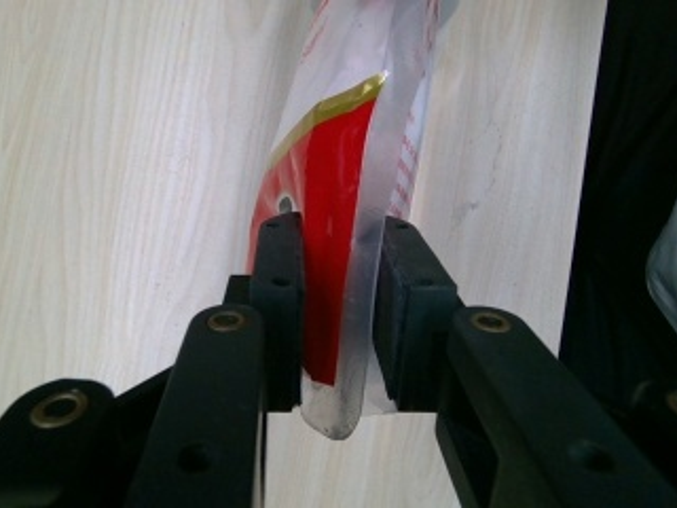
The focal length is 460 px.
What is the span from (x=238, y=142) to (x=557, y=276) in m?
0.24

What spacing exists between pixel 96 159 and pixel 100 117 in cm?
3.4

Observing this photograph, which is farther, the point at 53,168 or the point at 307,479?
the point at 53,168

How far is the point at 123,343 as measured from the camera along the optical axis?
32.4 cm

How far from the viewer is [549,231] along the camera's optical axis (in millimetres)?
316

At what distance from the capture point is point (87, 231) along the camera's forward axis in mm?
333

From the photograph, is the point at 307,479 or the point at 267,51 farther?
the point at 267,51

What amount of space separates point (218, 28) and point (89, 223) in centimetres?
17.8

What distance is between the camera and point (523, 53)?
1.074 feet

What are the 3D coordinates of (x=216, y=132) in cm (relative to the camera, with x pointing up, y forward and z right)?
(9.1, 33.4, -9.1)

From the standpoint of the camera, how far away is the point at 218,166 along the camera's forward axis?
13.07 inches

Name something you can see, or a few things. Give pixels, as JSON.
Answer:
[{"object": "packet", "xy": [337, 202]}]

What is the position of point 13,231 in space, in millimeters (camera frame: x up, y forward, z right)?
(17, 336, -254)

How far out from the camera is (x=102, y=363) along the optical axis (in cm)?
32.3

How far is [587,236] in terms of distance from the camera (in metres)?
0.42

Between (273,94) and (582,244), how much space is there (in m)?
0.30

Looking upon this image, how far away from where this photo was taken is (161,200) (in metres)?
0.33
